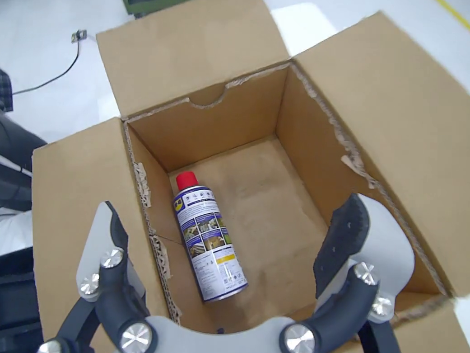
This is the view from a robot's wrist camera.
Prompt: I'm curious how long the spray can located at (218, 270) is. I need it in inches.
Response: 7.4 inches

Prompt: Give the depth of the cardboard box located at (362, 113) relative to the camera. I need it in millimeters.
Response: 220 millimeters

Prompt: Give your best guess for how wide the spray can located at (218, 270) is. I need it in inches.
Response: 2.3 inches

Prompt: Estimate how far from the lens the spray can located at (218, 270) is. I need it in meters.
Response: 0.276 meters

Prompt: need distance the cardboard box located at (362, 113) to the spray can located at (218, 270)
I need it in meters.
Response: 0.246 meters

